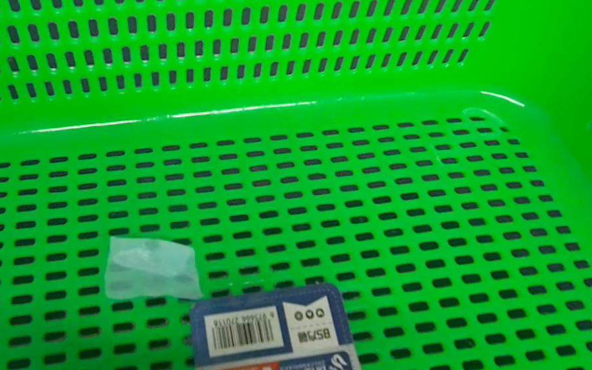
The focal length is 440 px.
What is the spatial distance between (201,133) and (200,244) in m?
0.057

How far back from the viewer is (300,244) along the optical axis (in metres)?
0.208

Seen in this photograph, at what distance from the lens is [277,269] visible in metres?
0.201

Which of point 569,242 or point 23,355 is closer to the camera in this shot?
point 23,355

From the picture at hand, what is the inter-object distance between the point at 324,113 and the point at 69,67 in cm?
13.1

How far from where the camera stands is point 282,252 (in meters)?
0.203

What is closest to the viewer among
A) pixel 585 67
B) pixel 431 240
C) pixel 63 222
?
pixel 63 222

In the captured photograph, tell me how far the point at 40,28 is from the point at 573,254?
0.816 feet

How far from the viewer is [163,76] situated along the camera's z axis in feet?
0.660

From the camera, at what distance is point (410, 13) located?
21.7 centimetres

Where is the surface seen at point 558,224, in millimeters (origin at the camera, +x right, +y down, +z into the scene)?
(115, 16, 237)

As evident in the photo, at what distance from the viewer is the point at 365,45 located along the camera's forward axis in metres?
0.223

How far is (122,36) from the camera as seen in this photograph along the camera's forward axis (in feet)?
0.589

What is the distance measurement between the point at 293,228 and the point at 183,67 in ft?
0.287

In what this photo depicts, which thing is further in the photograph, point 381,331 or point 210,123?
point 210,123

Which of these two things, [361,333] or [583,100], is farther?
[583,100]

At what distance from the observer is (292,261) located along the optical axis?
0.661 feet

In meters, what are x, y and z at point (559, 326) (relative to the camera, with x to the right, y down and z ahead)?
(0.104, 0.054, 0.217)

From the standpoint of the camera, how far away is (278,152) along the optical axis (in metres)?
0.231

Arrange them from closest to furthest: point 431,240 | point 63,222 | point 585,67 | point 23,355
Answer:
1. point 23,355
2. point 63,222
3. point 431,240
4. point 585,67

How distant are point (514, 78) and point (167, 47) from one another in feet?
0.597

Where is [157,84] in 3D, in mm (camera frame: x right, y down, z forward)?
(-69, -46, 206)

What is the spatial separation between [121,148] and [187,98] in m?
0.041
